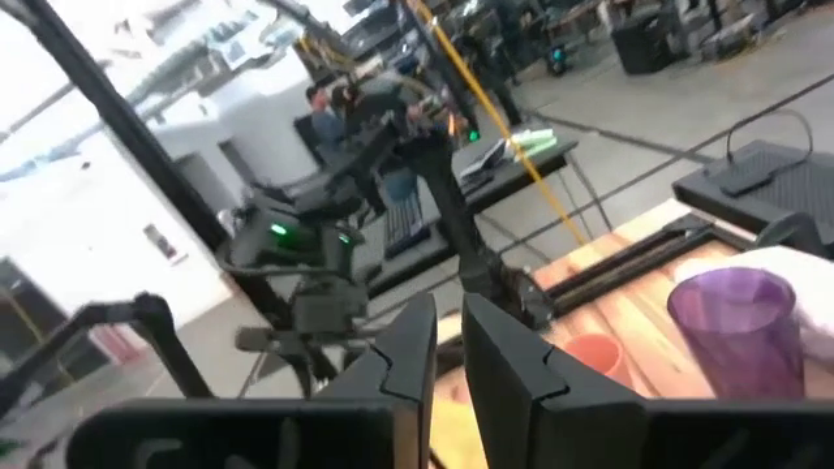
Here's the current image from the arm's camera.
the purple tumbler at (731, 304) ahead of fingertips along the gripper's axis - 26.2 cm
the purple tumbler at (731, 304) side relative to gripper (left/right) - Right
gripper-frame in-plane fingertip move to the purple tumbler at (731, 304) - Right by 29.9 cm, down by 14.7 cm
